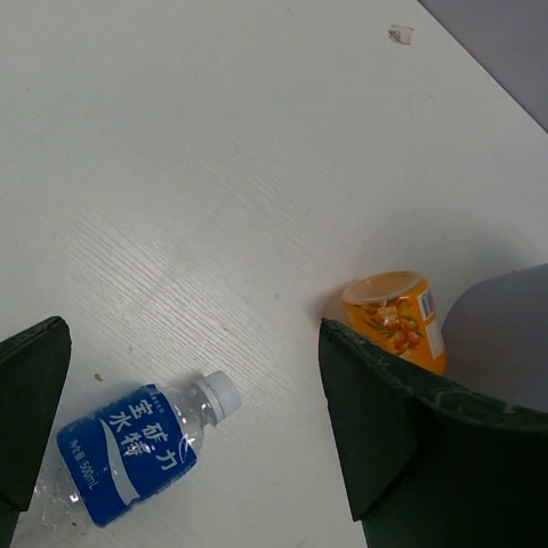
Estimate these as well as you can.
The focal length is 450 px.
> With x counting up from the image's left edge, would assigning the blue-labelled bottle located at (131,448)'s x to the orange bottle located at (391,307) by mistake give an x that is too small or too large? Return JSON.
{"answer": "too small"}
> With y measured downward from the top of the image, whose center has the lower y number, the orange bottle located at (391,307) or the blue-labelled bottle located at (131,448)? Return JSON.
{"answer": "the orange bottle"}
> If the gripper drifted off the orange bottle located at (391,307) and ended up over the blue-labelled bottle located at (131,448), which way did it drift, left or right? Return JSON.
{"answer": "left"}
